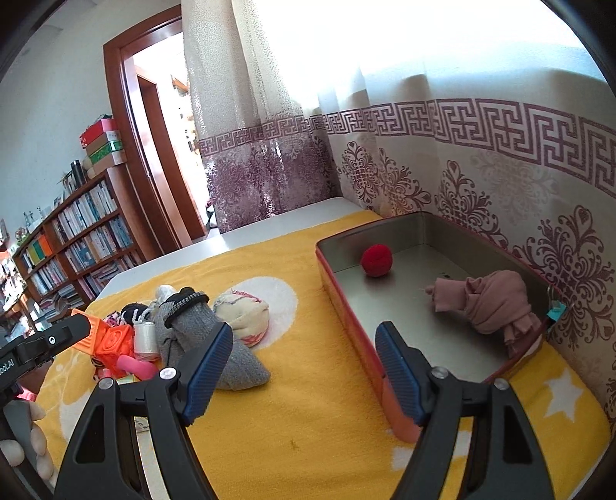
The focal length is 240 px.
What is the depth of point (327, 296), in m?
0.29
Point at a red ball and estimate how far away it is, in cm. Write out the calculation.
Position in the image: (376, 260)
Opposite edges: (371, 245), (382, 277)
Size in pixels = √((382 - 371)² + (277 - 245)²) = 34 px
Physical size ≈ 4.3 cm
Distance = focal length × physical size / size in pixels = 240 × 4.3 / 34 = 30.4 cm
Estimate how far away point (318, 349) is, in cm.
22.5
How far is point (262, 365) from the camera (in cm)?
19.9
